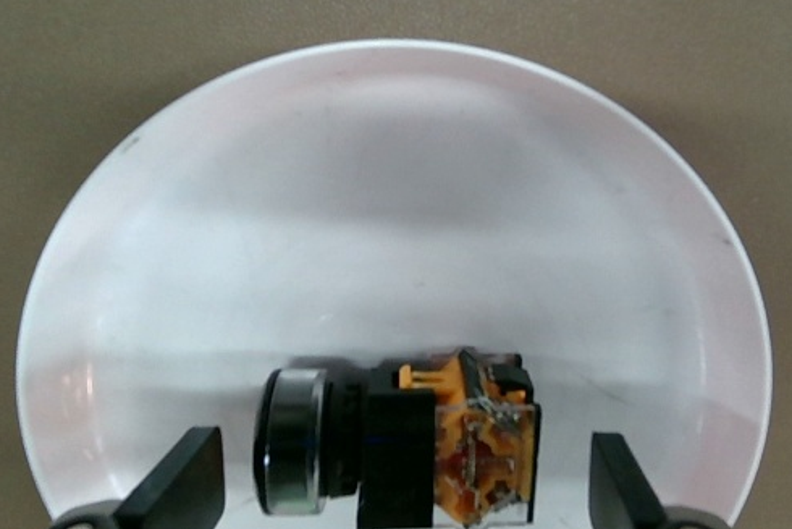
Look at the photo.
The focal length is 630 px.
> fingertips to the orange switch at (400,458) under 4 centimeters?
Yes
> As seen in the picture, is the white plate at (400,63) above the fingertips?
Yes
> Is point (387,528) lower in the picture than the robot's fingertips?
Yes
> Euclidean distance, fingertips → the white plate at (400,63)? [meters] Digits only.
0.097
